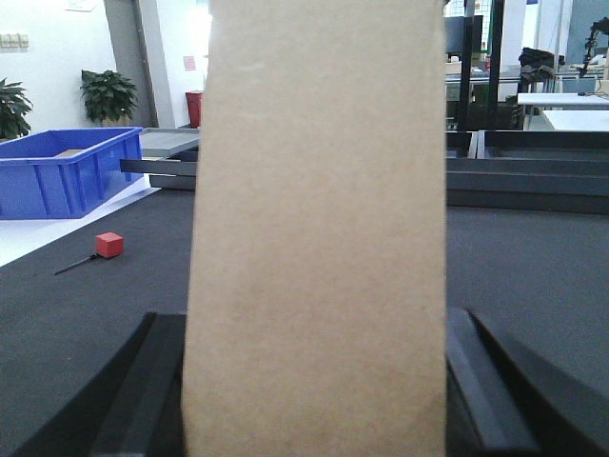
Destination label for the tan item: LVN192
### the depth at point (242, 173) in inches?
I'd estimate 3.5 in.

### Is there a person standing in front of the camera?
No, nobody's there.

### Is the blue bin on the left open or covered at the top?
The blue bin is open at the top.

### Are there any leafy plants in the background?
Yes, there are green leafy plants near the wall at the back left.

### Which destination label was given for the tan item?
The tan item's destination label is LVN192.

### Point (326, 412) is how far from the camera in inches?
About 3.4 in from the camera.

